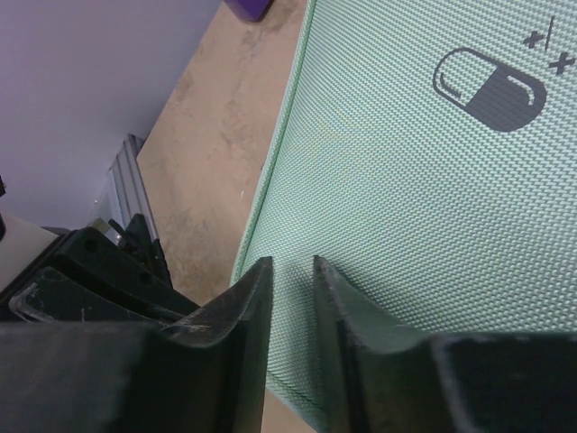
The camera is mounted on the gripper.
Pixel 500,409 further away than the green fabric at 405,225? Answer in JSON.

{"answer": false}

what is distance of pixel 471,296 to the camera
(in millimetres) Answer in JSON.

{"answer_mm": 106}

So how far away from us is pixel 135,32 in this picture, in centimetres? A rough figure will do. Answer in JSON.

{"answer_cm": 51}

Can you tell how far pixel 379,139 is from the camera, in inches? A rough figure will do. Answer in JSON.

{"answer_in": 5}

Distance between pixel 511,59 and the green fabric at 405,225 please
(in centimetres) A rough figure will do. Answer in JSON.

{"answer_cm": 6}

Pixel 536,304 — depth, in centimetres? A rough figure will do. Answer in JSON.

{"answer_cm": 9}

